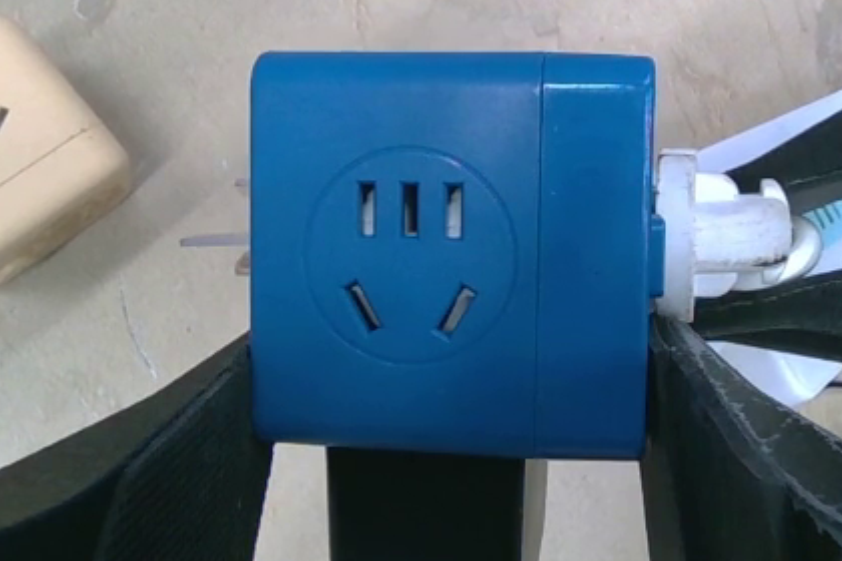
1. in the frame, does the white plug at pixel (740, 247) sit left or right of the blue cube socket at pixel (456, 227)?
Right
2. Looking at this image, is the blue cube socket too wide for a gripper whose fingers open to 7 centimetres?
No
